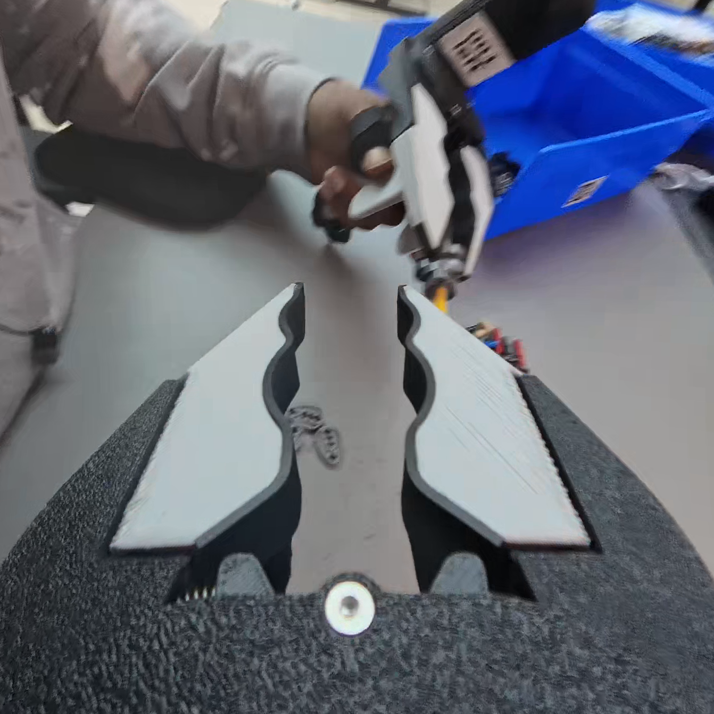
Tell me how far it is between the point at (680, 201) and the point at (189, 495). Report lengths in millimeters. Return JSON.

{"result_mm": 639}

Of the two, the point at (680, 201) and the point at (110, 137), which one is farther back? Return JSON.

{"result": "point at (680, 201)"}

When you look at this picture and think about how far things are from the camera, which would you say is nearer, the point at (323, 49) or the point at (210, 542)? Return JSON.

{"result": "point at (210, 542)"}

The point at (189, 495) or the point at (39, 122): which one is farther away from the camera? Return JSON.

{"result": "point at (39, 122)"}

